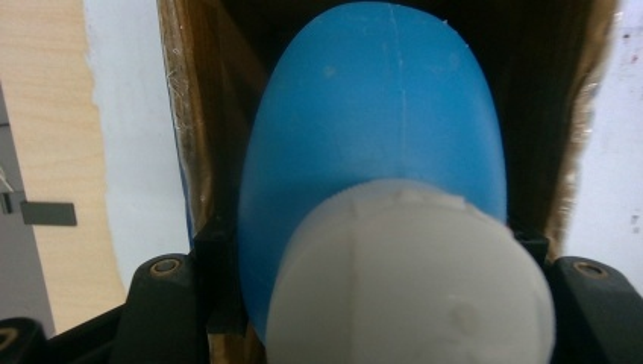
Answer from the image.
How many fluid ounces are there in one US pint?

There are 16 US fluid ounces in one US pint.

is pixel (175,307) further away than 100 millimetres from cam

no

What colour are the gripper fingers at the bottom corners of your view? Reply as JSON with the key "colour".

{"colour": "black"}

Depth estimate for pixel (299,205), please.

73 millimetres

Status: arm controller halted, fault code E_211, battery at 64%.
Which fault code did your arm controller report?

E_211

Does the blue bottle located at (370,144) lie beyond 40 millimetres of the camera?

yes

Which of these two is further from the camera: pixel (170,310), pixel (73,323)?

pixel (73,323)

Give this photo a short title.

Gripper over a bottle in a box

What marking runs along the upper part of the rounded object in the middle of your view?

A thin, pale seam line runs lengthwise along it.

